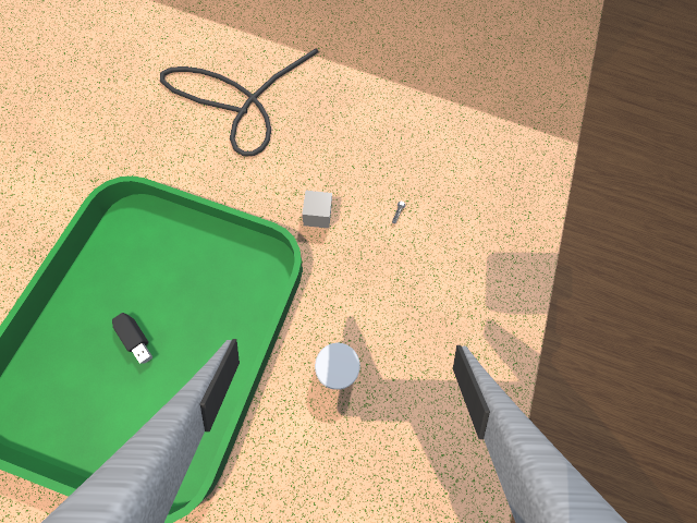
How far away does the point at (318,68) sit from the point where this was shot? (Unit: inches) 15.0 inches.
Please compute the straight-line distance between the tray seen at (178,304) and the plug seen at (132,337). (Unit: inches) 1.5 inches.
How far away does the tray seen at (178,304) sit from the point where this was shot? (Unit: inches) 11.4 inches.
For this image, determine the depth of the plug seen at (132,337). (Unit: inches) 10.6 inches.
